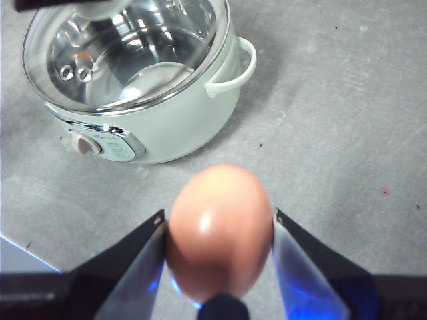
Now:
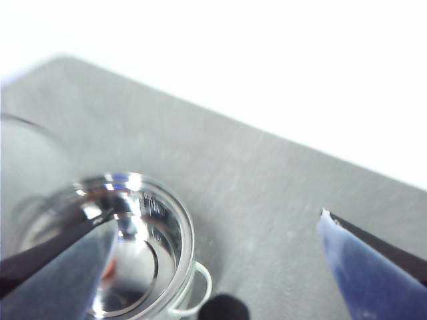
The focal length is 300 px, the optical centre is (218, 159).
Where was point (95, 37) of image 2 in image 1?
out of view
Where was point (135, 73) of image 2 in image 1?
out of view
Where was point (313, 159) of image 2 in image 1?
out of view
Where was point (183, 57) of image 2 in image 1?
out of view
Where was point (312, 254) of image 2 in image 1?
[393, 46]
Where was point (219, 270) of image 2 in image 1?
[273, 76]
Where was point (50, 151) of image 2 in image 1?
out of view
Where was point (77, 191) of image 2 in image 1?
out of view
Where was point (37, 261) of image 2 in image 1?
on the gripper
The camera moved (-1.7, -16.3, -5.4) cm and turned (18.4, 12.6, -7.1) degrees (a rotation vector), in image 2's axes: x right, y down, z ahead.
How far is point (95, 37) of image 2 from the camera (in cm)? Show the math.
Match in image 1: out of view, so can't triangulate
Depth ≈ 83.6 cm
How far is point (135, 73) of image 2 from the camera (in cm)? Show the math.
Match in image 1: out of view, so can't triangulate
Depth ≈ 86.7 cm
